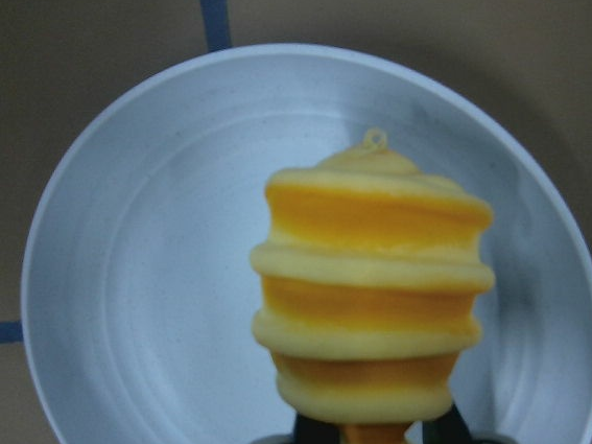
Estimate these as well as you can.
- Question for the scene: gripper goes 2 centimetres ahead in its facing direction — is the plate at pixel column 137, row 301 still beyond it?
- yes
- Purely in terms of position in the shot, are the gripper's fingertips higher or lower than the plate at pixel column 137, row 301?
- lower
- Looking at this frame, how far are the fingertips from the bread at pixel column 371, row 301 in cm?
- 6.8 centimetres
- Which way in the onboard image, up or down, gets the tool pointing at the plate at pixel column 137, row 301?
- up
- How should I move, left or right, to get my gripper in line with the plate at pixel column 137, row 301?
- left
